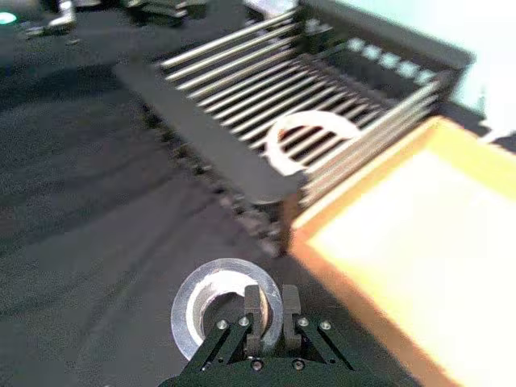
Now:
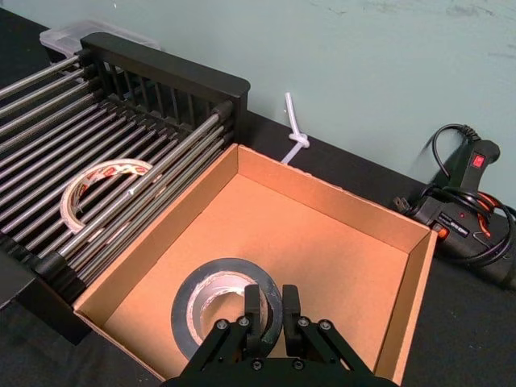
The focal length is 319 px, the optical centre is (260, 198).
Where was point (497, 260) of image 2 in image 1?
out of view
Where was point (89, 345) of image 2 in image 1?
[287, 263]
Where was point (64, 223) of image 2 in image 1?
[266, 158]
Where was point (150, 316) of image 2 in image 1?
[340, 255]
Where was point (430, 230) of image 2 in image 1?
out of view
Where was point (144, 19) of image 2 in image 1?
out of view
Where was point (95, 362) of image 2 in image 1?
[292, 278]
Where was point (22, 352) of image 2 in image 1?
[234, 253]
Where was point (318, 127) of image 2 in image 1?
out of view
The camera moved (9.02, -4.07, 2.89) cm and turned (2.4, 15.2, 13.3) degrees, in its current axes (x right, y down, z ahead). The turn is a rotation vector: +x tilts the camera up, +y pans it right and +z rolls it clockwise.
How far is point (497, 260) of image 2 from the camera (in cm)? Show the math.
Match in image 1: out of view, so can't triangulate
Depth ≈ 24.9 cm
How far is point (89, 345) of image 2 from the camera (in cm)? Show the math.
Match in image 1: (287, 263)
Lens distortion: small
With the camera's turn undone = (287, 263) rotated by (-2.4, -15.2, -13.3) degrees = (219, 279)
Shift in x = 219 - 89 = 130 px
Pixels from centre = 219 - 260 = -41 px
Depth = (focal length × move right - pixels from centre × move ahead) / shift = (319 × 9.02 - (-41) × 2.89) / 130 = (2877.38 - (-118.49)) / 130 = 2995.87 / 130 = 23.0 cm
